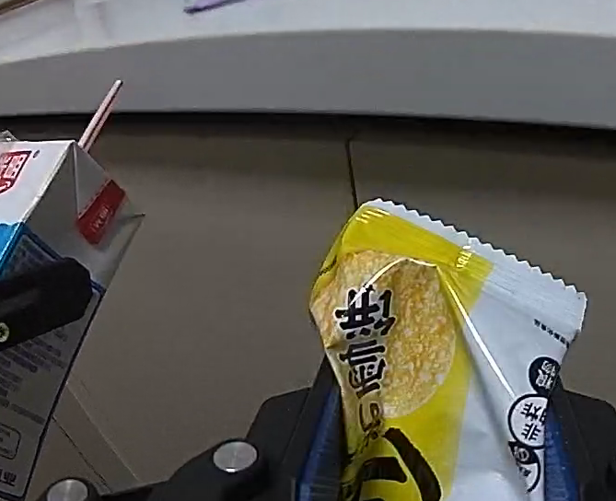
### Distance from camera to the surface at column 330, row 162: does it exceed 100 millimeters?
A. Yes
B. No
A

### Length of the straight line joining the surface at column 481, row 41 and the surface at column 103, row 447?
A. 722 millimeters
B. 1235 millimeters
A

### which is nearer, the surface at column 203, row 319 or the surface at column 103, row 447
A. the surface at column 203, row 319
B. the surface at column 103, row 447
A

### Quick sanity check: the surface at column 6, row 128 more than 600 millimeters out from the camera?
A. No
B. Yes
A

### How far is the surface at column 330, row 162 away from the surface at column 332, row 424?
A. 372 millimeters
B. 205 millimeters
B

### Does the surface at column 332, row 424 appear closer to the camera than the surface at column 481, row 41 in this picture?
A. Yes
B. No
A

